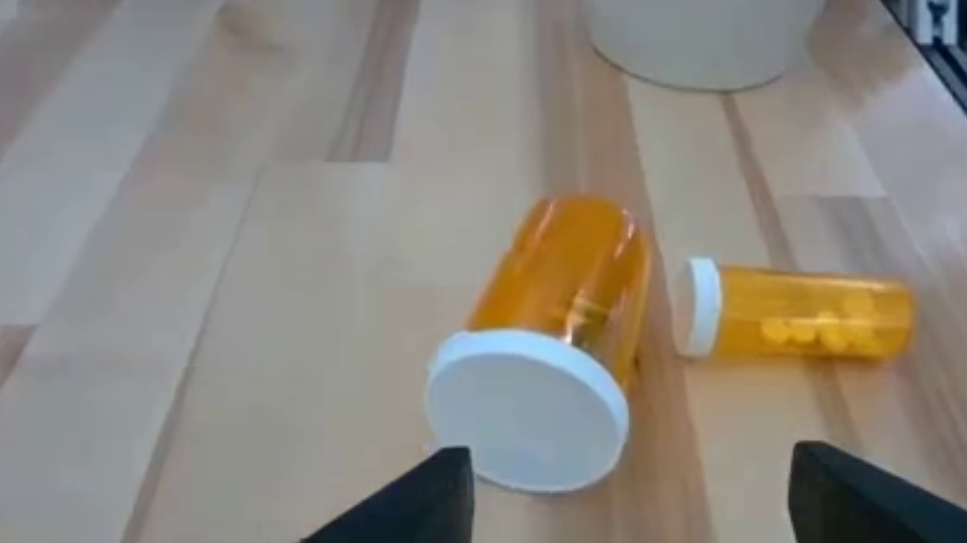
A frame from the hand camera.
To get the slimmer orange bottle located at (751, 313) sliding away from the wide orange bottle located at (529, 377), which side of it do I hit, left or right, camera view?
left
From the camera's view, which way would the slimmer orange bottle located at (751, 313) have to be slid to move it away from the gripper, left or right?
right
